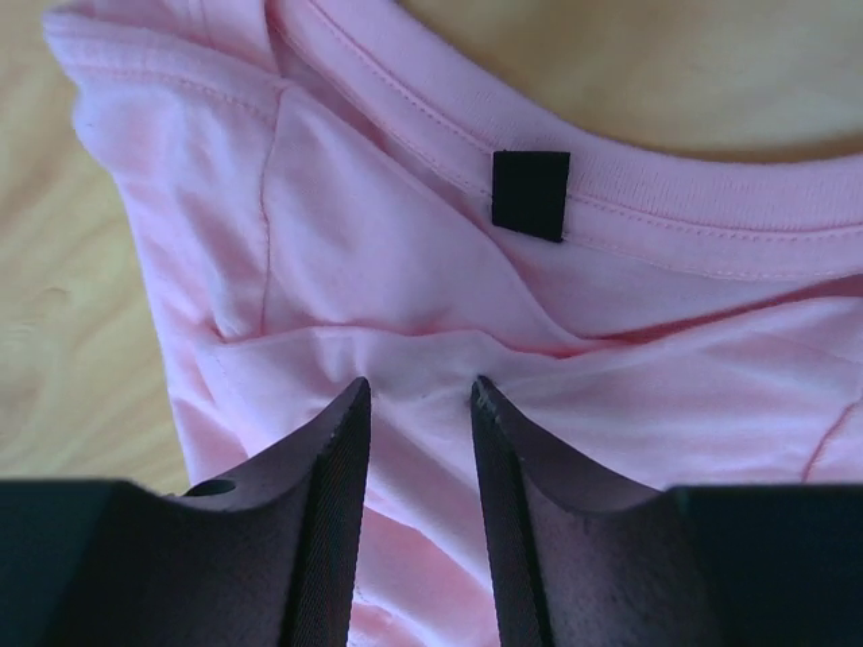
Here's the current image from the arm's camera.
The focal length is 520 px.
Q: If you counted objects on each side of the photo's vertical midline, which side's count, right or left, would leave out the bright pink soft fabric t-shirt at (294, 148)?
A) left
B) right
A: B) right
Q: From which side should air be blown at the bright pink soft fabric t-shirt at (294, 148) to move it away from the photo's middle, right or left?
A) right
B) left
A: A) right
